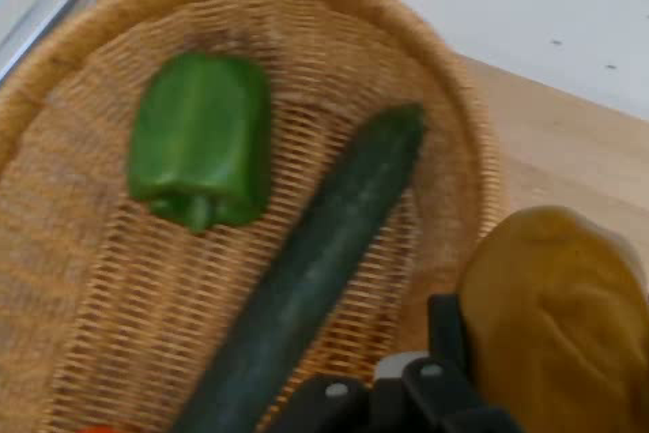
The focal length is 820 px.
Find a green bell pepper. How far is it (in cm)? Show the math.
Position in the image: (200, 145)
Opposite edges: (199, 53), (199, 232)
Apparent size = 232 - 53 = 179 px
Physical size: about 8.8 cm
Depth = focal length * physical size / apparent size = 820 * 8.8 / 179 = 40.3 cm
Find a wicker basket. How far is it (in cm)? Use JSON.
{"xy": [100, 305], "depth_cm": 44.1}
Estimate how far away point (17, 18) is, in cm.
54.5
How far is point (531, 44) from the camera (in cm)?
47.5
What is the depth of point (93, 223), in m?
0.450
